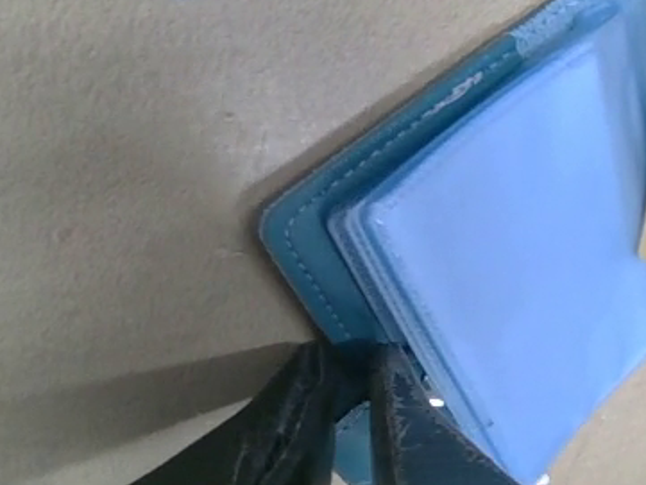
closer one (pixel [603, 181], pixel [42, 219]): Pixel [42, 219]
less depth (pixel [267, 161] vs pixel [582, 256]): Pixel [267, 161]
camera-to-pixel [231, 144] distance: 12.6 centimeters
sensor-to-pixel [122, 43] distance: 11.2 centimeters
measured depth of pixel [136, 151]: 12.0 centimeters
